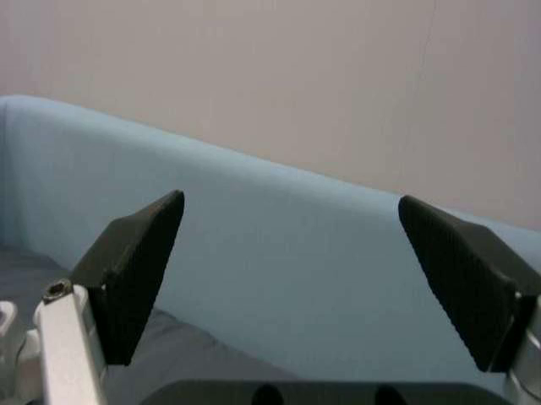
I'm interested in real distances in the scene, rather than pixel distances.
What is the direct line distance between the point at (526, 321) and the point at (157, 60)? 91.8 centimeters.
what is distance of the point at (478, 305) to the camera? 8.4 centimeters.
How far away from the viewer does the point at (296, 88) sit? 74.3 centimeters.
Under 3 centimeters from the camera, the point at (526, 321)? Nope.
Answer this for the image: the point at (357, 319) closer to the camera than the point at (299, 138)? Yep.
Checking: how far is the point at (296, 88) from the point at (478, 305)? 70.9 centimeters.
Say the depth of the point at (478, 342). 8.5 centimeters.
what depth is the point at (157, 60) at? 82.0 centimeters.
